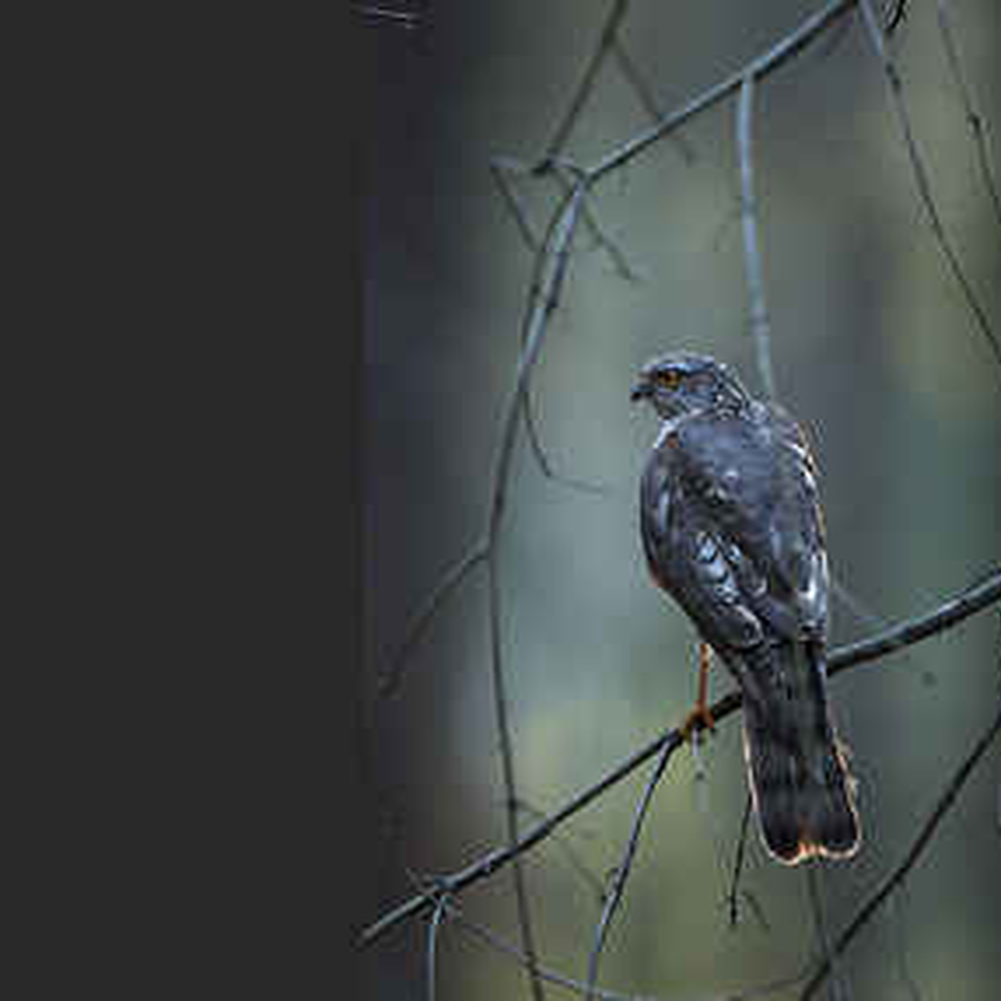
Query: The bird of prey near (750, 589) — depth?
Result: 143 centimeters
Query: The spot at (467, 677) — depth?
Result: 161 centimeters
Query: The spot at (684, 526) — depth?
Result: 148 centimeters
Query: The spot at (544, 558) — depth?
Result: 168 centimeters
